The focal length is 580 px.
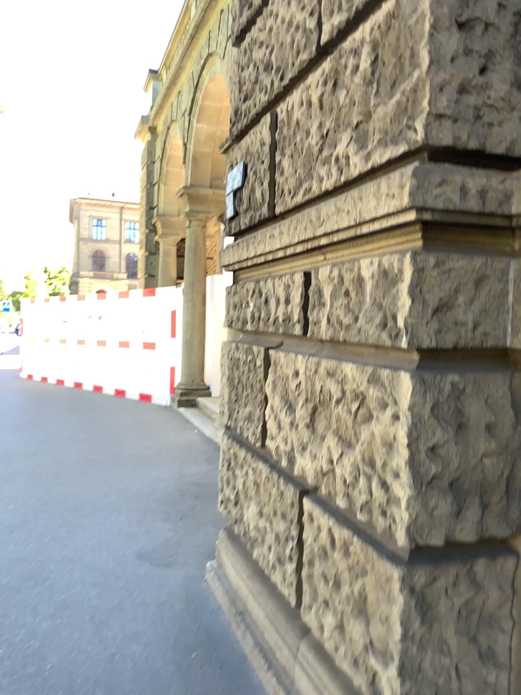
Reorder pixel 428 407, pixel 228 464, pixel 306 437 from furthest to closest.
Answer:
1. pixel 228 464
2. pixel 306 437
3. pixel 428 407

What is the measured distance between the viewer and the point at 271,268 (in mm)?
2430

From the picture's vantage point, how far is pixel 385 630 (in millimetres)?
1565

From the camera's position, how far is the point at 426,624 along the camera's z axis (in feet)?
5.03

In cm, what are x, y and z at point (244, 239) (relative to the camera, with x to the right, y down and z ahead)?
(-8, -51, 277)

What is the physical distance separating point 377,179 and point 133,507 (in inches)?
144

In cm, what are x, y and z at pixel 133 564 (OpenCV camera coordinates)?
(-78, 133, 351)

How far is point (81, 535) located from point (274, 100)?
10.1 feet

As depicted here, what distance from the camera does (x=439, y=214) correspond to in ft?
4.80

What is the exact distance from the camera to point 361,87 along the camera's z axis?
1.75 metres

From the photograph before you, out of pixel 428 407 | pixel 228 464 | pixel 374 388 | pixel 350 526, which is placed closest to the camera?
pixel 428 407

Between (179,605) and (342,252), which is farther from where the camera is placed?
(179,605)

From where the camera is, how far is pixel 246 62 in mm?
2824

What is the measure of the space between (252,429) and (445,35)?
1.77 meters

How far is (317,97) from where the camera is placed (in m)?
2.04

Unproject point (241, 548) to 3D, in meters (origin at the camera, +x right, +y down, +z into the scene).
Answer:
(-0.10, 1.02, 2.91)

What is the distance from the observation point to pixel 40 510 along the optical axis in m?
4.46

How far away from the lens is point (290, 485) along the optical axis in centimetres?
222

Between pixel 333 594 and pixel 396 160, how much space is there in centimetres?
132

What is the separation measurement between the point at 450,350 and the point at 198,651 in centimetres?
188

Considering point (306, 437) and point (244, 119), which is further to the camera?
point (244, 119)

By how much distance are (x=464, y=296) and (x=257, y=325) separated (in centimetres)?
121

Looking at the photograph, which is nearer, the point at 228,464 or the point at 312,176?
the point at 312,176
